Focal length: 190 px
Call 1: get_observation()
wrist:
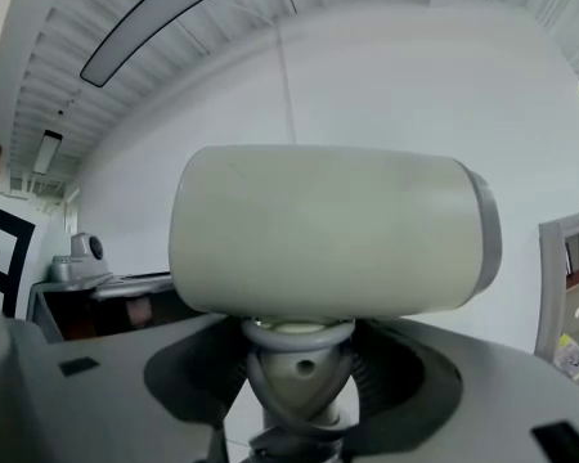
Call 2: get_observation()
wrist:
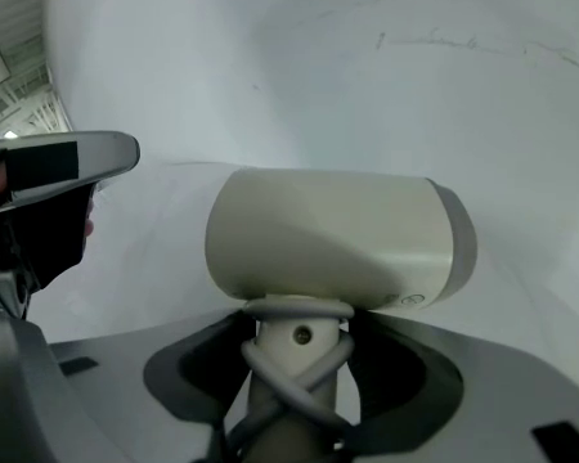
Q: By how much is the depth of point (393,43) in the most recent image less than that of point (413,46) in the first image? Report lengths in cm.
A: 51.9 centimetres
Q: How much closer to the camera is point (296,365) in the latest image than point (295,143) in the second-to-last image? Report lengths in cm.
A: 76.1 centimetres
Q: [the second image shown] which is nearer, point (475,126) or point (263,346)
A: point (263,346)
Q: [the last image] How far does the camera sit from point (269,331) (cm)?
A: 7.2 centimetres
